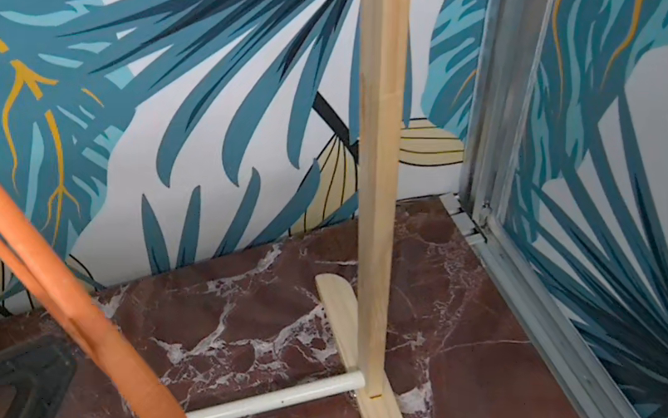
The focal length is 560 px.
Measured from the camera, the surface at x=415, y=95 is 571 mm away.
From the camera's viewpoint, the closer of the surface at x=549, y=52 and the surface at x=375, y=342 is the surface at x=375, y=342.
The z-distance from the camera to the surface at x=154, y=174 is 518 mm.
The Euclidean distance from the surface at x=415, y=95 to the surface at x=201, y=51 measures 213 mm.
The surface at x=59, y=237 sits 522 mm from the camera.
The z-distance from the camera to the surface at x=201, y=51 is 463 mm.
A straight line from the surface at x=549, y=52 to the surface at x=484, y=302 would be 206 mm long.
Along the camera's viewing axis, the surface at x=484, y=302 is 554 mm out.
